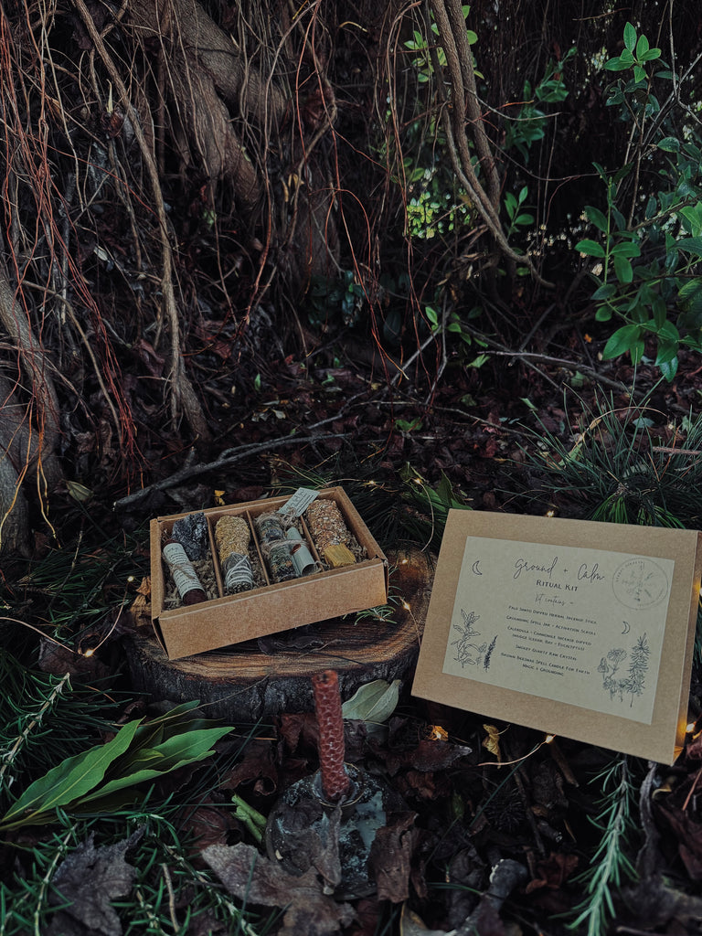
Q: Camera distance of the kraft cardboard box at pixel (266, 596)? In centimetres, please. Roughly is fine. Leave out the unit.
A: 61
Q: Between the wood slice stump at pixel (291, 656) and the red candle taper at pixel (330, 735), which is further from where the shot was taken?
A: wood slice stump
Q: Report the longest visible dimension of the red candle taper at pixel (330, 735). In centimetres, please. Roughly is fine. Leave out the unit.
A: 9
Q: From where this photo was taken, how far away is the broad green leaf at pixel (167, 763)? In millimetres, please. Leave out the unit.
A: 565
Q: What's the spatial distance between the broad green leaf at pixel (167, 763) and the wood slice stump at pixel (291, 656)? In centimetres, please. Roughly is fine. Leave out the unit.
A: 13
